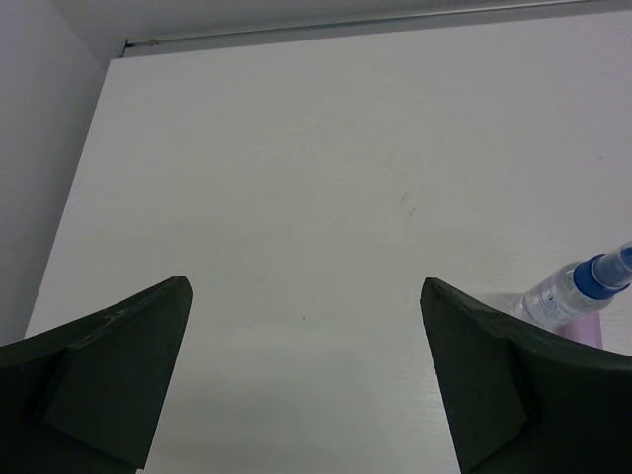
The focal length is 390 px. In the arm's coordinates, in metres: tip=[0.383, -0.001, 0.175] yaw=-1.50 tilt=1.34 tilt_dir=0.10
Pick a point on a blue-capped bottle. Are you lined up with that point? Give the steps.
Blue-capped bottle: pixel (583, 286)
Going straight down, the gripper lands at: (340, 358)
Error right in the picture ≈ 0.143 m
Error up in the picture ≈ 0.019 m
Picture right, in the arm's axes = (cos(yaw), sin(yaw)) = (cos(-1.50), sin(-1.50)) = (0.071, -0.997)
Picture up, in the arm's axes = (-sin(yaw), cos(yaw)) = (0.997, 0.071)
Move = error right · picture right + error up · picture up = 0.143 · (0.071, -0.997) + 0.019 · (0.997, 0.071) = (0.029, -0.141) m
Target = tip + move = (0.383, -0.001) + (0.029, -0.141) = (0.412, -0.142) m
Distance to move = √(0.029² + (-0.141)²) = 0.144 m
Lined up (within 0.02 m)? 0.144 ≥ 0.02, so no
